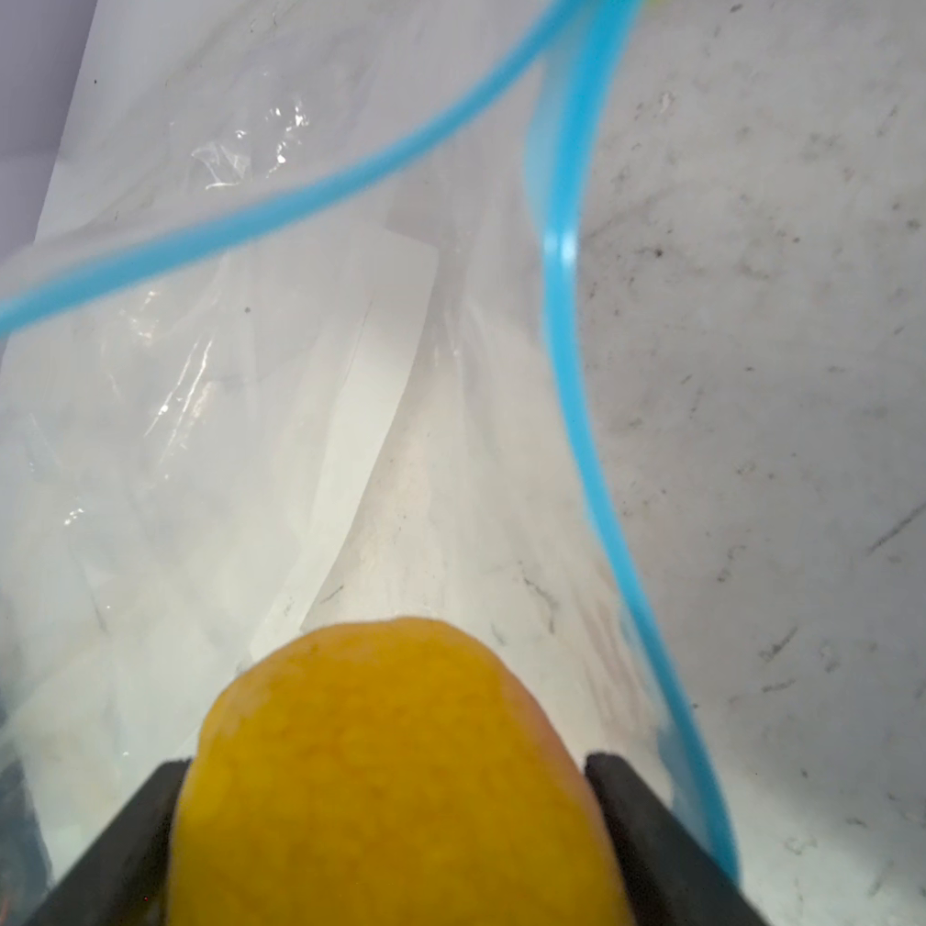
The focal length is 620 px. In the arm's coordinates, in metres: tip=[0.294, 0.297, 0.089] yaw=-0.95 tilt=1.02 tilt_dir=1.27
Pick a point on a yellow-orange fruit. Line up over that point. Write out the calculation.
Yellow-orange fruit: at (390, 809)
Going straight down, the gripper lands at: (591, 728)
Offset right in the image ≈ 0.022 m (as if seen from straight overhead; perspective puts the point's pixel left of the landing spot)
Offset up in the image ≈ 0.004 m
Image right, in the arm's axes = (cos(yaw), sin(yaw)) = (cos(-0.95), sin(-0.95)) = (0.582, -0.813)
Image up, in the arm's axes = (-sin(yaw), cos(yaw)) = (0.813, 0.582)
Move = offset right × image right + offset up × image up = 0.022 × (0.582, -0.813) + 0.004 × (0.813, 0.582) = (0.016, -0.016) m
Target = tip + move = (0.294, 0.297) + (0.016, -0.016) = (0.310, 0.281) m
Distance to move = √(0.016² + (-0.016)²) = 0.023 m
Lined up to begin with (within 0.02 m)? 0.023 ≥ 0.02, so no
